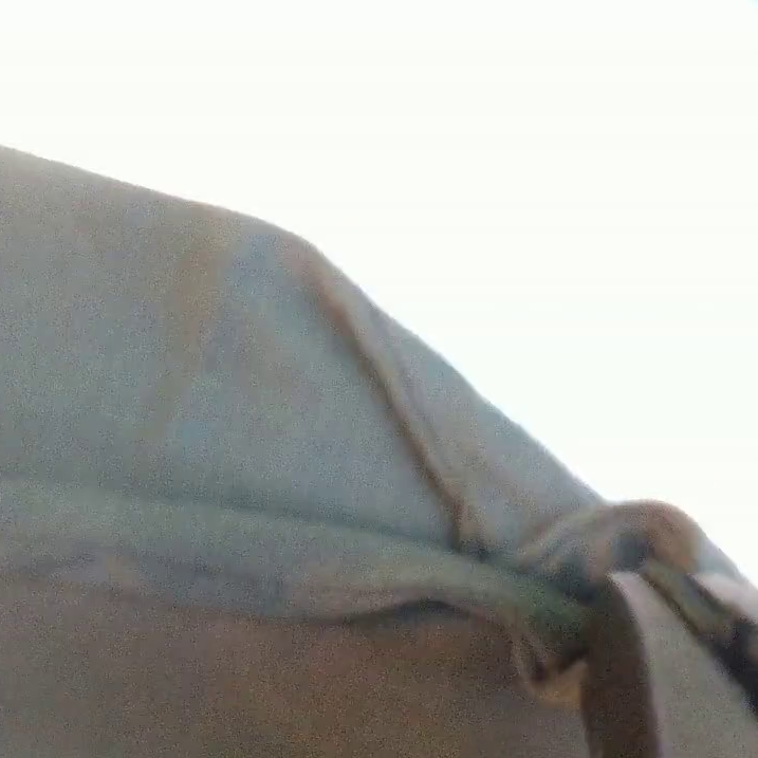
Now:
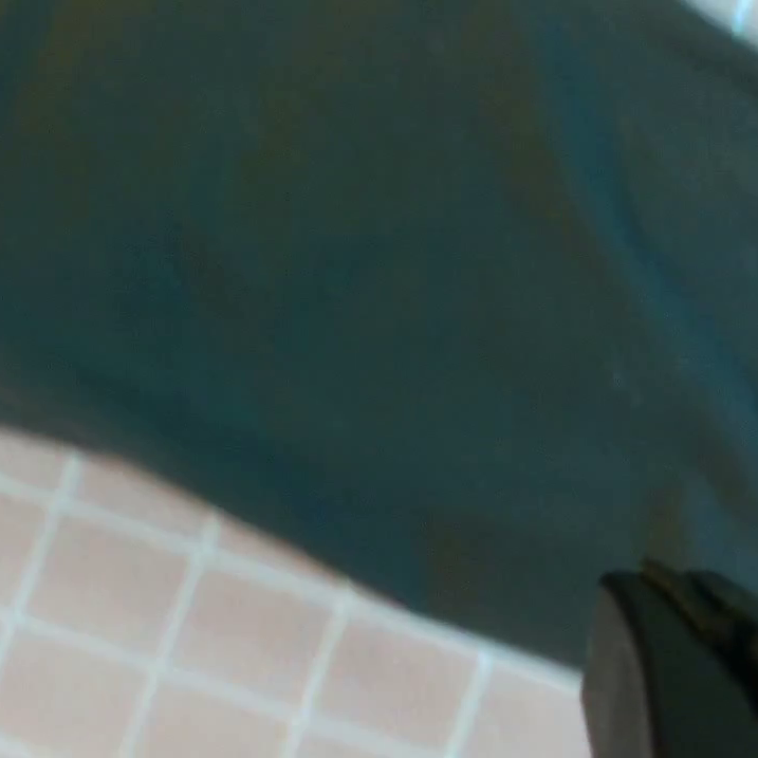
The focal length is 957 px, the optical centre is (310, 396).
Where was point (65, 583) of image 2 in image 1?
out of view
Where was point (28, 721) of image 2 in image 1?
out of view
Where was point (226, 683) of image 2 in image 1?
out of view
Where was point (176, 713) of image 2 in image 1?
out of view
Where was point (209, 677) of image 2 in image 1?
out of view
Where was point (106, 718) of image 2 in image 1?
out of view
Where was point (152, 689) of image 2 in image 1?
out of view
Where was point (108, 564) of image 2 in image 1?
out of view
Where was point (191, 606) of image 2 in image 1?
out of view
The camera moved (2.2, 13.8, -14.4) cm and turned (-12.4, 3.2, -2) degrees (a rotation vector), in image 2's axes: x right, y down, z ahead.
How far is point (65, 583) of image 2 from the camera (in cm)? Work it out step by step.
Match in image 1: out of view, so can't triangulate
Depth ≈ 28.5 cm
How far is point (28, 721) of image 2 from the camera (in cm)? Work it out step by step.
Match in image 1: out of view, so can't triangulate
Depth ≈ 28.5 cm
